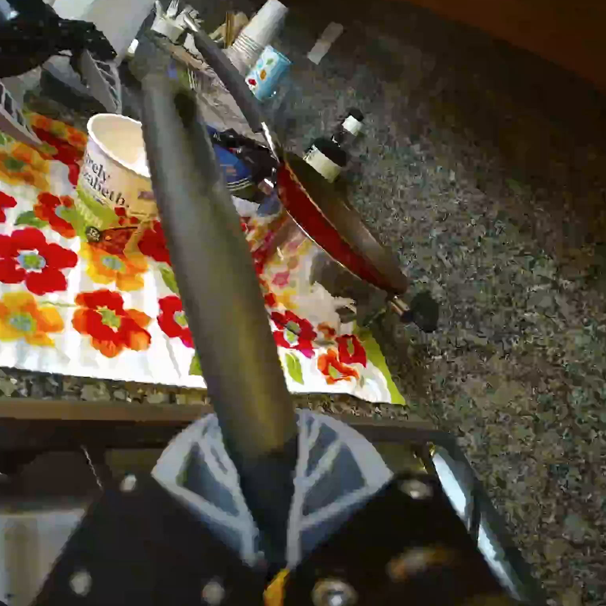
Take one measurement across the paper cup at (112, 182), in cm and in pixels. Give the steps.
Real span ≈ 9.3 cm
Edge pixels: (99, 114), (120, 224)
Apparent span = √((120 - 99)² + (224 - 114)²) = 112 px
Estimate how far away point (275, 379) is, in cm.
9.4
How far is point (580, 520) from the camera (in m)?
0.350
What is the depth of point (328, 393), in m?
0.383
